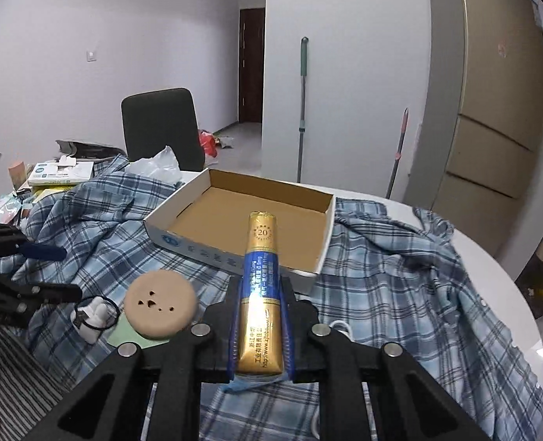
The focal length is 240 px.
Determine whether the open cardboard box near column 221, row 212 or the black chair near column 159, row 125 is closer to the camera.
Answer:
The open cardboard box.
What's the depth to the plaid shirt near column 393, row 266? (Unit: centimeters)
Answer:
About 30.6 centimeters.
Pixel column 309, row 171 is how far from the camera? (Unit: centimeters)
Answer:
About 147.0 centimeters.
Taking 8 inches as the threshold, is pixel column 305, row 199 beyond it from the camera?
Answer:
Yes.
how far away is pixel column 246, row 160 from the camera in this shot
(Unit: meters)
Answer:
About 2.631 meters.
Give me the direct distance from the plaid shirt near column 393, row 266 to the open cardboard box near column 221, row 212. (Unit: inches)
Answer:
About 11.1 inches.
